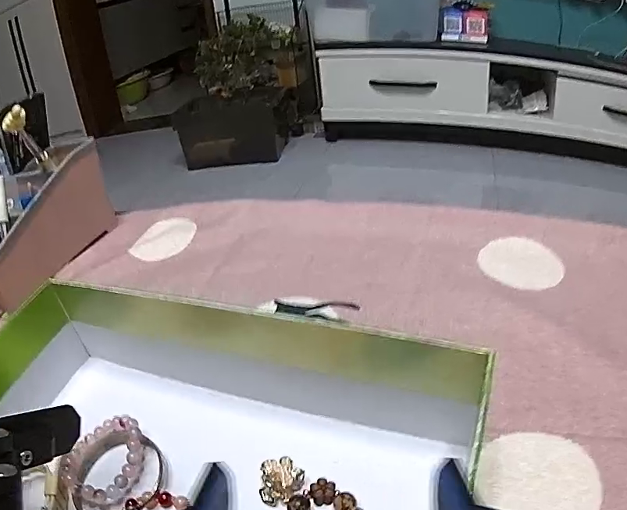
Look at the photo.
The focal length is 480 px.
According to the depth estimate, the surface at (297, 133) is 193 cm from the camera.
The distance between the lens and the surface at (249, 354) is 25 cm.
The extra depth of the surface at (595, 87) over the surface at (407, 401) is 118 cm.
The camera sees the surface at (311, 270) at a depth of 38 cm.
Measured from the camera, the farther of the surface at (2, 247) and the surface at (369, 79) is the surface at (369, 79).
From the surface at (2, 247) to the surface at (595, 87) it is 172 cm.
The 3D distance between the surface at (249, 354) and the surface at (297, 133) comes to 177 cm.
